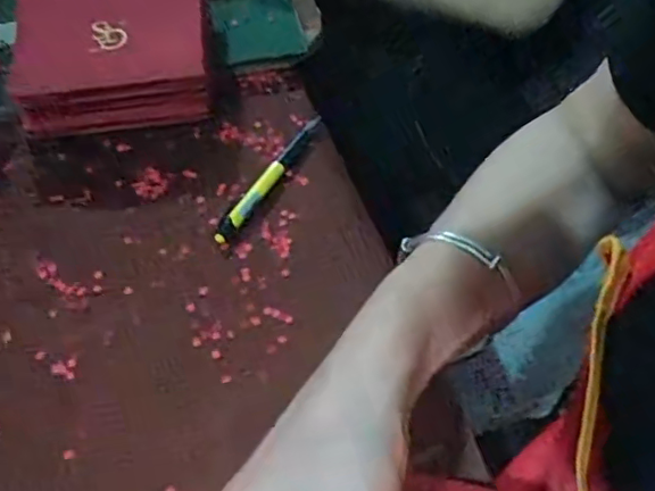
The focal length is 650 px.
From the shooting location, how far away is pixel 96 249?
42.6 centimetres

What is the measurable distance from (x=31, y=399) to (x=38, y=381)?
0.011 meters

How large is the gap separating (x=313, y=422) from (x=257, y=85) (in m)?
0.371

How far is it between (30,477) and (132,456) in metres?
0.052

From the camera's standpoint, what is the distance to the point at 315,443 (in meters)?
0.218

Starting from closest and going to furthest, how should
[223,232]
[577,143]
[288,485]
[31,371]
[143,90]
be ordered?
[288,485] < [577,143] < [31,371] < [223,232] < [143,90]

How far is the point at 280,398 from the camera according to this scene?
1.187 feet

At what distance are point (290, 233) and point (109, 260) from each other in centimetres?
11.8

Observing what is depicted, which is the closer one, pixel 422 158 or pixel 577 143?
pixel 577 143

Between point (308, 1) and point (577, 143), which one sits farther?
point (308, 1)

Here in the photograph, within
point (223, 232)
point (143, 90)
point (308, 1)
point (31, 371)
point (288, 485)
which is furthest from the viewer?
point (308, 1)

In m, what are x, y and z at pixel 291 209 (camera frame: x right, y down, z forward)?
(-0.024, -0.024, 0.440)

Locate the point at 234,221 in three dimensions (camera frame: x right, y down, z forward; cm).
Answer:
(-6.1, -1.6, 42.8)

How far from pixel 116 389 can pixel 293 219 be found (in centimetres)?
15.4

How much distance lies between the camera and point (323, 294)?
1.307ft

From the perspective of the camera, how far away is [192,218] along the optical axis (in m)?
0.439

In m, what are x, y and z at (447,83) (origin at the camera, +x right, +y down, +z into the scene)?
(0.103, -0.139, 0.557)

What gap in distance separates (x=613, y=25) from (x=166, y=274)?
438 millimetres

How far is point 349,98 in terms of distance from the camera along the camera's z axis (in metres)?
0.552

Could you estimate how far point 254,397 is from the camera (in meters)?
0.362

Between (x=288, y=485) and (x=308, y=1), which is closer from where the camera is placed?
(x=288, y=485)

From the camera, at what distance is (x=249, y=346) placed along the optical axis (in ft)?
1.243

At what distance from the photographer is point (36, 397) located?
36.6 centimetres
